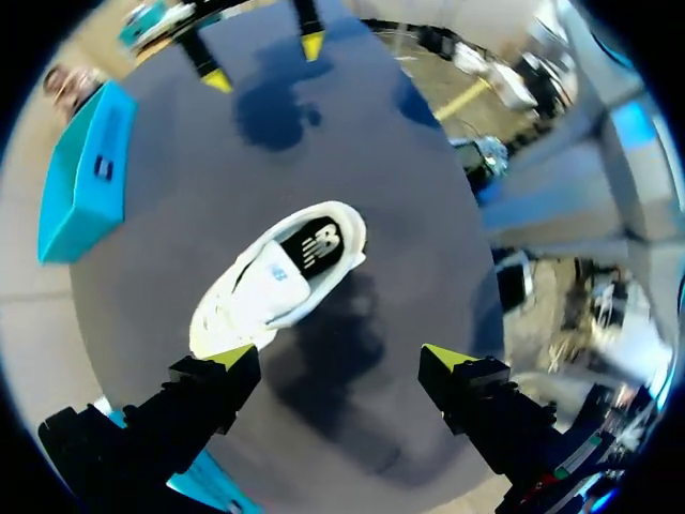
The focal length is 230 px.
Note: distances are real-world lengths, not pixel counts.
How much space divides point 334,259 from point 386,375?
0.660 ft

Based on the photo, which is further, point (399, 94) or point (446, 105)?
point (446, 105)

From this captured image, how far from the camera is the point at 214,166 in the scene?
0.31 m

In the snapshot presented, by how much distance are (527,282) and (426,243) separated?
878mm

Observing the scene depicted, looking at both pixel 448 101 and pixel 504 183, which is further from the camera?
pixel 448 101

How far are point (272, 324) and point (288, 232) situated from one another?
3.99 inches

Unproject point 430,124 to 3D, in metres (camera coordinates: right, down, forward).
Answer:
(0.167, -0.255, 0.340)

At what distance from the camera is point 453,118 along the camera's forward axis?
3.868 feet

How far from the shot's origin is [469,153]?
825 mm

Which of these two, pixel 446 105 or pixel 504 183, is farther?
pixel 446 105

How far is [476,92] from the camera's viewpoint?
122.6 cm

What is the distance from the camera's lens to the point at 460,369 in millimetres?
67

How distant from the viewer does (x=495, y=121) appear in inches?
47.96

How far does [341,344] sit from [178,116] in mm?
542

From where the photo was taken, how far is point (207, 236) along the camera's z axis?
304 mm

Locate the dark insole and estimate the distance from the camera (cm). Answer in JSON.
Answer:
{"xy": [316, 250], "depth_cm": 27.3}

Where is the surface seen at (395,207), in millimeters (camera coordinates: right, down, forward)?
(82, -83, 327)

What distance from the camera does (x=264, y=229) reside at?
0.31m
